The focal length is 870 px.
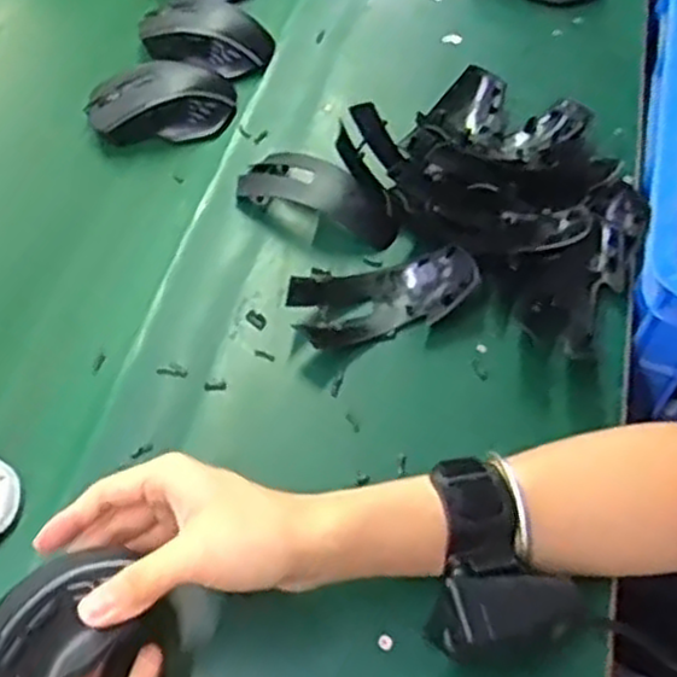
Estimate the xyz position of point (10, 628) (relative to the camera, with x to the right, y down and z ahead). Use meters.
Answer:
(-0.143, 0.124, 0.381)

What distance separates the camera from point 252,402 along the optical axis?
1.758ft

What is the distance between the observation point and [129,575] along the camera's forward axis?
0.397 meters

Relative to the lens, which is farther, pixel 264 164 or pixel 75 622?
pixel 264 164

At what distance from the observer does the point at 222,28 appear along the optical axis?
0.689 meters

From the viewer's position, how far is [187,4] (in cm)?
70.4

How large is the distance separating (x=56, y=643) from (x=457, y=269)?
0.315m

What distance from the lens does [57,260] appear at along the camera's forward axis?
62.7cm

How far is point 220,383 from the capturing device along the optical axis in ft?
1.771

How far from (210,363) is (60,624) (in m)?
0.195

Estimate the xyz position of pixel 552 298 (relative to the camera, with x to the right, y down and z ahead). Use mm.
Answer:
(138, -28, 585)

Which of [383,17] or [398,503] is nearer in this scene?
[398,503]

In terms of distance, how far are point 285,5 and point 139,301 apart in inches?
14.11

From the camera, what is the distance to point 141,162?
0.657 m

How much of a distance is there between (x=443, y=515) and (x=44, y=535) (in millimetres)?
197

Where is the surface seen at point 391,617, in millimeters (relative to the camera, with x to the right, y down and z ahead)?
(25, 141, 469)

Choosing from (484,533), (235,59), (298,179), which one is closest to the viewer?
(484,533)

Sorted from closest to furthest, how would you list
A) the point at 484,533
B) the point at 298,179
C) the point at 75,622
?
the point at 75,622 < the point at 484,533 < the point at 298,179

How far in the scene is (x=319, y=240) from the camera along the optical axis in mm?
618

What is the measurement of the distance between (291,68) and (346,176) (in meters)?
0.163

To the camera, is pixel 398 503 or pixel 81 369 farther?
pixel 81 369

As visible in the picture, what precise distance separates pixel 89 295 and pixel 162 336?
73mm

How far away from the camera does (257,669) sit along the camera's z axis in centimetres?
45.7
